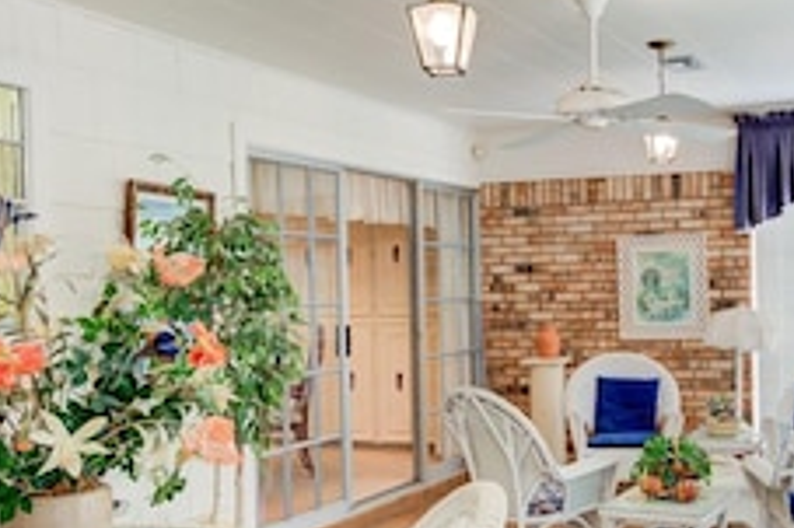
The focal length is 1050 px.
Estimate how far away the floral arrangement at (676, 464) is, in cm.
434.8
